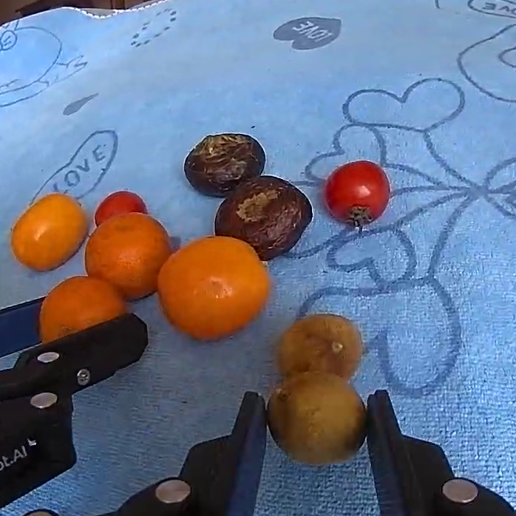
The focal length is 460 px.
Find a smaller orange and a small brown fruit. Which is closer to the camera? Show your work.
Smaller orange: pixel (80, 303), depth ~ 15.1 cm
Small brown fruit: pixel (313, 409), depth ~ 11.3 cm
Comparison: 11.3 < 15.1
Closer to the camera: small brown fruit
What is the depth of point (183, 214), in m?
0.223
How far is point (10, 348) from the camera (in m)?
0.157
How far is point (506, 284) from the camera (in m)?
0.166
